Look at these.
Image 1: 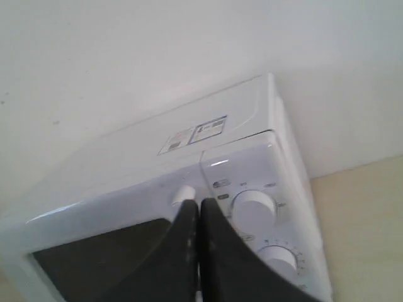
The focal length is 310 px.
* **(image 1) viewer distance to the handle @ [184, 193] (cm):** 32.9
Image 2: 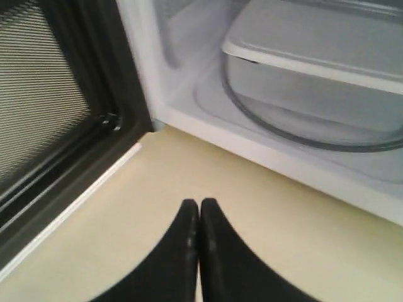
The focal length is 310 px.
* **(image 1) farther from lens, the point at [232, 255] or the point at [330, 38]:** point at [330, 38]
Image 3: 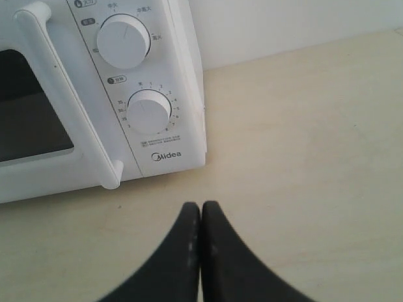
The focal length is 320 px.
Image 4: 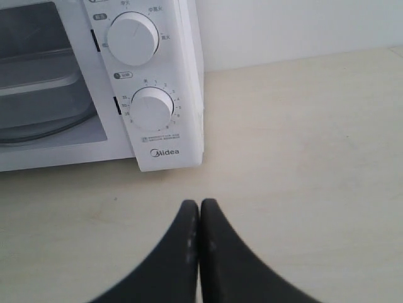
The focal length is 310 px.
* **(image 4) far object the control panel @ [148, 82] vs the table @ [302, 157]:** table
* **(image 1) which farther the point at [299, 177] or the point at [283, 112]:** point at [283, 112]
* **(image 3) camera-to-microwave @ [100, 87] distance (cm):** 32.8
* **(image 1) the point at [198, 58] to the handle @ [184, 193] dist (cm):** 36.6
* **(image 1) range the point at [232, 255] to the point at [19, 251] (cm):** 47.6
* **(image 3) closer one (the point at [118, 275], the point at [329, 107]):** point at [118, 275]
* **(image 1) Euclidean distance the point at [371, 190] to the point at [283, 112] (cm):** 23.3
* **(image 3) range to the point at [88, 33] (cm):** 29.1
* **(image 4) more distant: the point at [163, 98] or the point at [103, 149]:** point at [103, 149]
